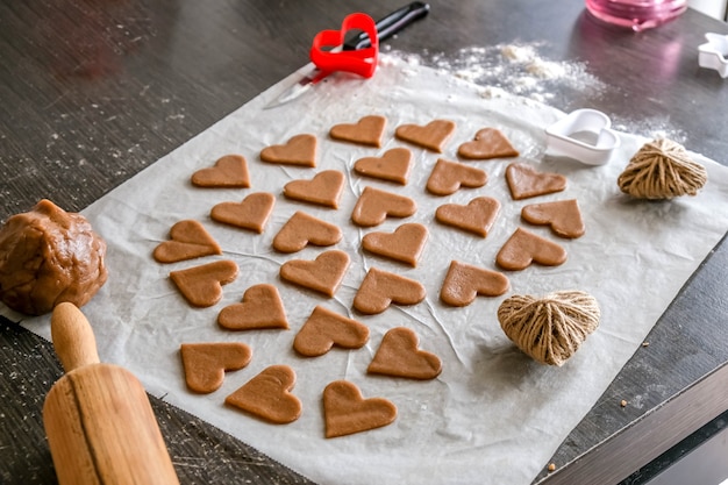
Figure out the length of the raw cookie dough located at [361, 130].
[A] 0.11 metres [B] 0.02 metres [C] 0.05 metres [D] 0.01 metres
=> [C]
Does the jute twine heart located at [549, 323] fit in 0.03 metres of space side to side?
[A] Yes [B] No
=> [B]
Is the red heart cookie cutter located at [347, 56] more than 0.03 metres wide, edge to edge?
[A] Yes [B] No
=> [A]
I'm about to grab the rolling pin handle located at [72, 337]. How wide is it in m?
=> 0.03 metres
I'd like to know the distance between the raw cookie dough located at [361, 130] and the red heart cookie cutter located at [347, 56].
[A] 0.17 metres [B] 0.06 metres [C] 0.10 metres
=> [C]
